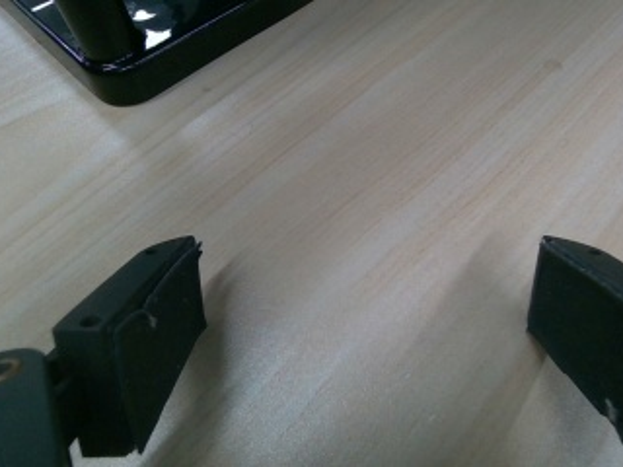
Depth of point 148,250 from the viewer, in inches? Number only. 3.3
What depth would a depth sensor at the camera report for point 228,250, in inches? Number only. 4.4
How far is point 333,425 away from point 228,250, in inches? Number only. 2.0
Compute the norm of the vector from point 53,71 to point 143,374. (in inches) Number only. 5.0
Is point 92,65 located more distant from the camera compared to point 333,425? yes
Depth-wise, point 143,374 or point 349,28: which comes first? point 143,374
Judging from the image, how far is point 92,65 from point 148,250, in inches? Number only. 3.1
